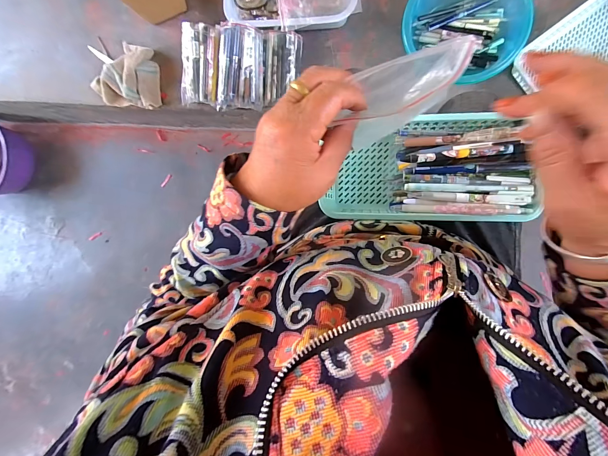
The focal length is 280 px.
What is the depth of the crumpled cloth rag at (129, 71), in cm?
69.6
